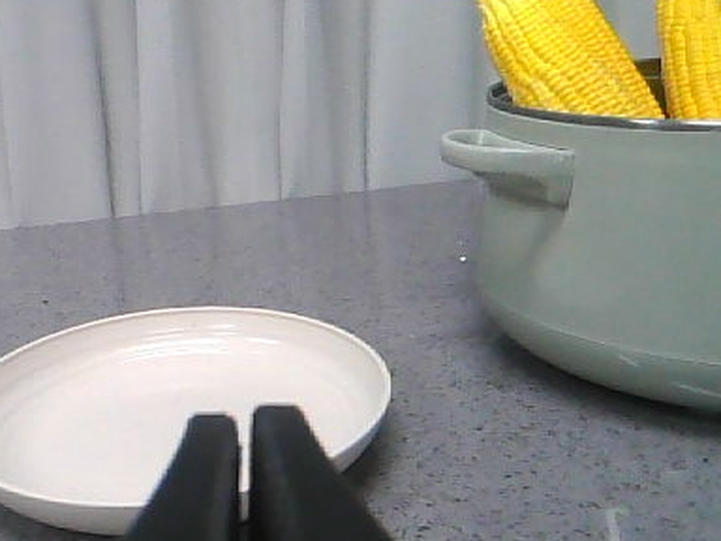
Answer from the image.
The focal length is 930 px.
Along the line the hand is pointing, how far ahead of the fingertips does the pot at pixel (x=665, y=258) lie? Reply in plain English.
Depth-wise, along the approach, the pot at pixel (x=665, y=258) lies in front of the fingers by 24.8 cm.
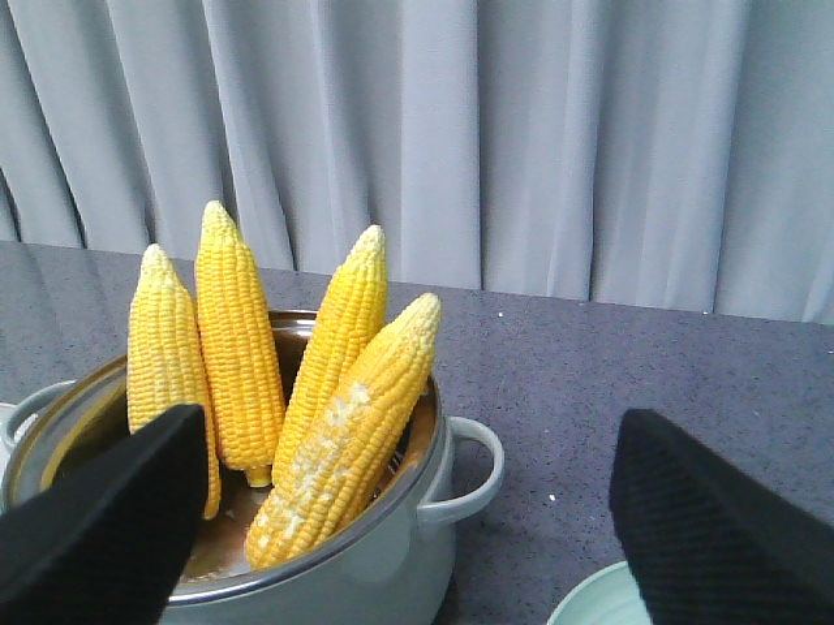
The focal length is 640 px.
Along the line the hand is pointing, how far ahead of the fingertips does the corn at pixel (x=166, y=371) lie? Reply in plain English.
Depth-wise, along the approach, the corn at pixel (x=166, y=371) lies in front of the fingers by 25.4 cm.
